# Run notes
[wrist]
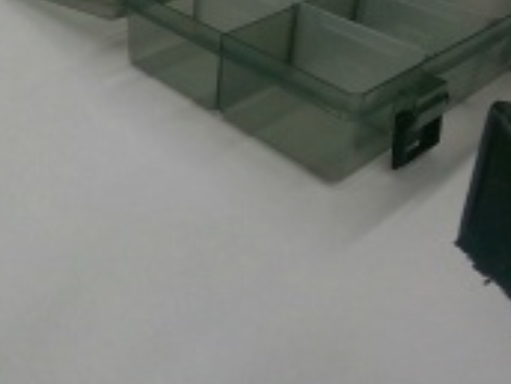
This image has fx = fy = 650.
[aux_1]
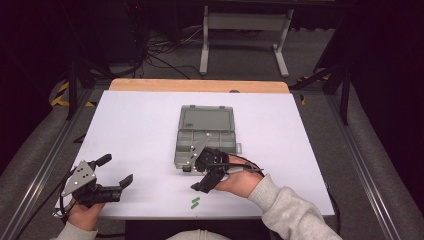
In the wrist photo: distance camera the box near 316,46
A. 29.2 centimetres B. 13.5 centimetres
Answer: A
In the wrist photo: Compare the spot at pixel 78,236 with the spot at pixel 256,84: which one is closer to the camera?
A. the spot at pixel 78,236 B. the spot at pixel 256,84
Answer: A
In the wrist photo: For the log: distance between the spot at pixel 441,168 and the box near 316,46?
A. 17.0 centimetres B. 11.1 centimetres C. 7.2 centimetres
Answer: C
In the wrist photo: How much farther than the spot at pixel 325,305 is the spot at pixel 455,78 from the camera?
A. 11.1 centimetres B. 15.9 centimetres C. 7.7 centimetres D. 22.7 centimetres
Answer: C
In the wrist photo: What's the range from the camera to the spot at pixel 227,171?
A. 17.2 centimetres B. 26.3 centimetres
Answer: B
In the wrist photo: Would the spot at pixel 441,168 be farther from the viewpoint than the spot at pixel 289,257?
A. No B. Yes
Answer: B
